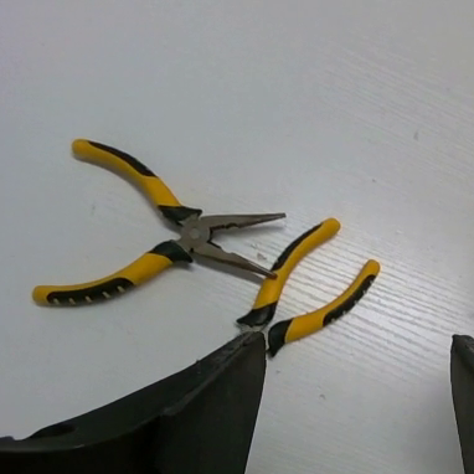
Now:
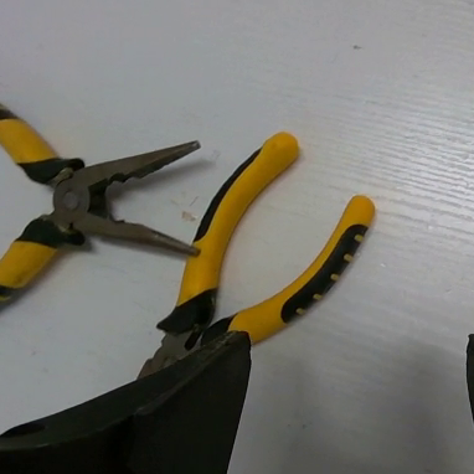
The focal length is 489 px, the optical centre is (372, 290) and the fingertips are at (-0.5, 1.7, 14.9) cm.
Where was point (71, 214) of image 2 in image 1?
[193, 242]
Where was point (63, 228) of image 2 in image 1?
[186, 250]
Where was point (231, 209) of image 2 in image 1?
[298, 255]
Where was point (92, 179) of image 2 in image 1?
[213, 223]
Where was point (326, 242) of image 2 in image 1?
[352, 281]
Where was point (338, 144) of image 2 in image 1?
[359, 230]
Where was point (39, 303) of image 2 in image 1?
[142, 299]
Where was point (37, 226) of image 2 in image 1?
[167, 245]
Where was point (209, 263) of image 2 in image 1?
[279, 285]
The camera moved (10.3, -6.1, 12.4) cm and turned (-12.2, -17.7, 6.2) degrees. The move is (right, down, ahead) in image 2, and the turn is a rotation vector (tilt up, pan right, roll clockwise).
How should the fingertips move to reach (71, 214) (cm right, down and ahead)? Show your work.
In image 1: (193, 242)
Lens distortion: small
With the camera's turn undone = (193, 242) rotated by (12.2, 17.7, -6.2) degrees = (338, 151)
Shift in x = 338 − 71 = 267 px
Pixels from centre = 338 − 372 = -34 px
Depth = (focal length × move right − pixels from centre × move ahead) ÷ shift = (489 × 10.3 − (-34) × 12.4) ÷ 267 = (5036.7 − (-421.6)) ÷ 267 = 5458.3 ÷ 267 = 20.4 cm
Right of the camera = (x − centre x) × depth ÷ focal length = (71 − 372) × 20.4 ÷ 489 = -12.6 cm
Down from the camera = (y − centre y) × depth ÷ focal length = (214 − 290) × 20.4 ÷ 489 = -3.2 cm
Offset = (right, down, depth) − fingertips = (-12.6, -3.2, 20.4) − (-0.5, 1.7, 14.9) = (-12.1, -4.9, 5.5) cm
Between the fingers? no
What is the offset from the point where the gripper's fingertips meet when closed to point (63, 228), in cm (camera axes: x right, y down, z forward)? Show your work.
In image 1: (186, 250)
Lens distortion: small
With the camera's turn undone = (186, 250) rotated by (12.2, 17.7, -6.2) degrees = (333, 160)
Shift in x = 333 − 63 = 270 px
Pixels from centre = 333 − 372 = -39 px
Depth = (focal length × move right − pixels from centre × move ahead) ÷ shift = (489 × 10.3 − (-39) × 12.4) ÷ 270 = (5036.7 − (-483.6)) ÷ 270 = 5520.3 ÷ 270 = 20.4 cm
Right of the camera ≈ -13.1 cm
Down from the camera ≈ -2.6 cm
Offset = (right, down, depth) − fingertips = (-13.1, -2.6, 20.4) − (-0.5, 1.7, 14.9) = (-12.6, -4.3, 5.5) cm
Between the fingers? no
